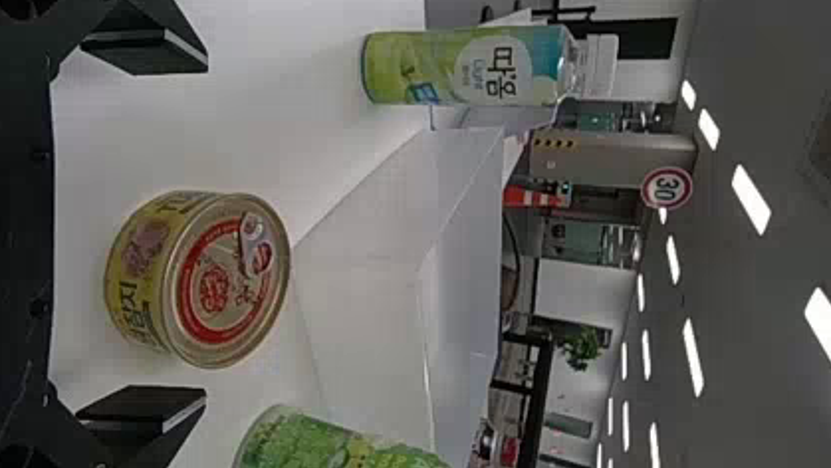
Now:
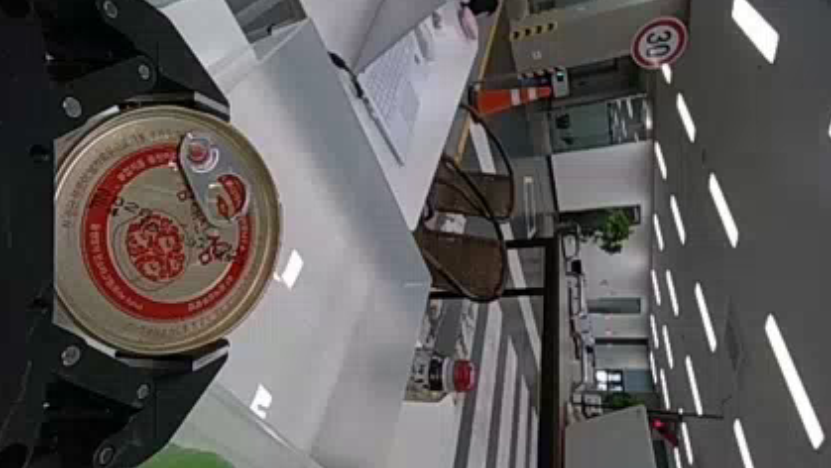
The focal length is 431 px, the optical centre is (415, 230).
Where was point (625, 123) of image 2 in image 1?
[613, 249]
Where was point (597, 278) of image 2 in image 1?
[557, 391]
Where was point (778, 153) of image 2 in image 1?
[753, 318]
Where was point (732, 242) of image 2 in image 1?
[696, 391]
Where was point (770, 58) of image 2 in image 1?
[760, 230]
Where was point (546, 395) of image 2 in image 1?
out of view
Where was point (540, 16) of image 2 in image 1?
[562, 133]
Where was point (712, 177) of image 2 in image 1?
[688, 323]
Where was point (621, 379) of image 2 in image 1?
out of view
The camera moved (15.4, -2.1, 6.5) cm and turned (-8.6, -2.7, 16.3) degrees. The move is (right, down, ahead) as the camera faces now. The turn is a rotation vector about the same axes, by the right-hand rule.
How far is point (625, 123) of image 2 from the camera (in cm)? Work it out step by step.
In image 1: (613, 249)
Lens distortion: small
With the camera's turn undone = (613, 249) rotated by (8.6, 2.7, -16.3) degrees = (629, 123)
Shift in x = 629 - 625 = 4 px, too small to triangulate
Depth: about 772.5 cm
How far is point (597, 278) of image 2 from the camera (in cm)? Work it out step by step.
In image 1: (557, 391)
Lens distortion: small
With the camera's turn undone = (557, 391) rotated by (8.6, 2.7, -16.3) degrees = (604, 276)
Shift in x = 604 - 597 = 7 px, too small to triangulate
Depth: about 787.3 cm
